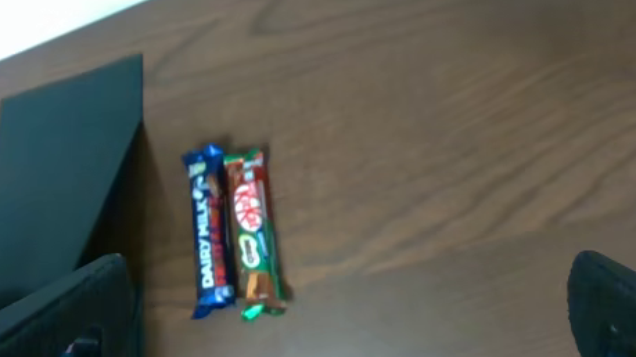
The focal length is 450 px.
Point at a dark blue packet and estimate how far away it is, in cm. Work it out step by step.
Position in the image: (204, 161)
Opposite edges: (204, 147), (214, 309)
Apparent span = √((214 − 204)² + (309 − 147)²) = 162 px
Physical span ≈ 14.0 cm
Depth = focal length × physical span ÷ apparent span = 450 × 14.0 ÷ 162 = 38.9 cm
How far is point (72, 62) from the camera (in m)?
0.527
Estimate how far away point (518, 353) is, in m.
0.311
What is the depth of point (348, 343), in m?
0.344
